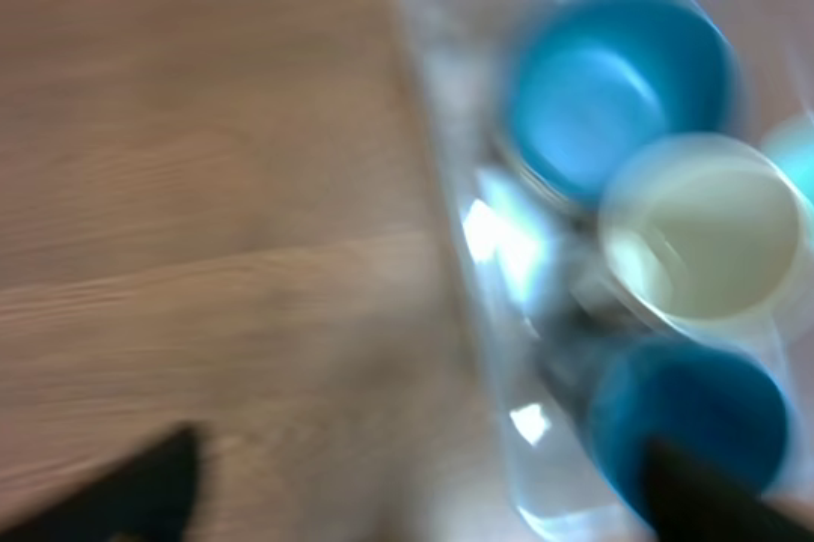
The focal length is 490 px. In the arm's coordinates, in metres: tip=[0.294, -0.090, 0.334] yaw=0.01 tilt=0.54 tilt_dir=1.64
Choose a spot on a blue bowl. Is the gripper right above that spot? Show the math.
Blue bowl: at (623, 77)
Spot straight below the gripper: (438, 341)
Error right in the image ≈ 0.153 m
Error up in the image ≈ 0.223 m
Image right, in the arm's axes = (cos(yaw), sin(yaw)) = (cos(0.01), sin(0.01)) = (1.000, 0.010)
Image up, in the arm's axes = (-sin(yaw), cos(yaw)) = (-0.010, 1.000)
Move = error right · image right + error up · image up = 0.153 · (1.000, 0.010) + 0.223 · (-0.010, 1.000) = (0.151, 0.225) m
Target = tip + move = (0.294, -0.090) + (0.151, 0.225) = (0.445, 0.135) m
Distance to move = √(0.151² + 0.225²) = 0.271 m
Lined up (within 0.02 m)? 0.271 ≥ 0.02, so no
